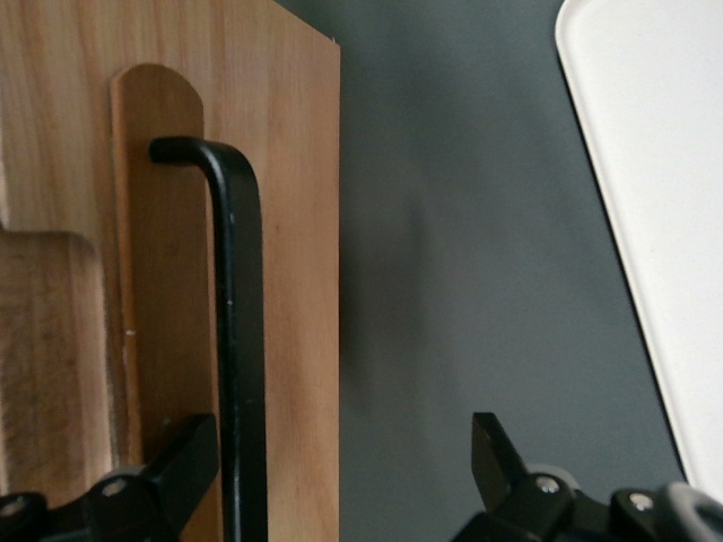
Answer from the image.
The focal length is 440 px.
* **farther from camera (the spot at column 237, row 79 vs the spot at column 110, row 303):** the spot at column 237, row 79
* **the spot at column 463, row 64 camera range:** 35.2 cm
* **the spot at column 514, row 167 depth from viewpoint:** 34.3 cm
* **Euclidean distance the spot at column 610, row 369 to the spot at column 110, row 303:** 33.5 cm
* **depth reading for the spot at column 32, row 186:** 10.8 cm
